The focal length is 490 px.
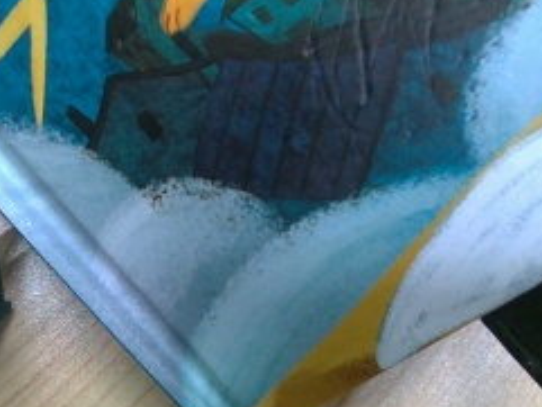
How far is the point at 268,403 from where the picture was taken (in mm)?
82

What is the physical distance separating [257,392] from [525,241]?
4.6cm

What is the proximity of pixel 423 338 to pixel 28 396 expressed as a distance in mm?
70

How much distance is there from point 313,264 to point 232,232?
0.044 ft

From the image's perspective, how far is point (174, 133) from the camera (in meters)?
0.076

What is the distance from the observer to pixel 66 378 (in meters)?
0.088

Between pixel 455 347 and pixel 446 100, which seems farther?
pixel 455 347

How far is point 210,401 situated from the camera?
8.1cm

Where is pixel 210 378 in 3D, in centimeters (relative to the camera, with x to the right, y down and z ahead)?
(-1.0, 3.0, 8.2)

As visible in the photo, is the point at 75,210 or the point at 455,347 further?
the point at 455,347

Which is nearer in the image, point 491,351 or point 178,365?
point 178,365

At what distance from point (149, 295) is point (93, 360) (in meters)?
0.022

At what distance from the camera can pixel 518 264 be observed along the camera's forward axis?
72 mm

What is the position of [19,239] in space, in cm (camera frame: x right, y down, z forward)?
(-4.7, 0.7, 8.5)

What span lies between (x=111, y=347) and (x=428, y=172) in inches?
2.56

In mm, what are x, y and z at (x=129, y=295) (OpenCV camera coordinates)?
(-24, 16, 81)

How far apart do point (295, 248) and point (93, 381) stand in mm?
48

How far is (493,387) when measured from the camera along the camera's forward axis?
111mm

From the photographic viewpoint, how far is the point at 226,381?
0.082 m

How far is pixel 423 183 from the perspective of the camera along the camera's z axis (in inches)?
2.86

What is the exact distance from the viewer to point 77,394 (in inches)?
3.45
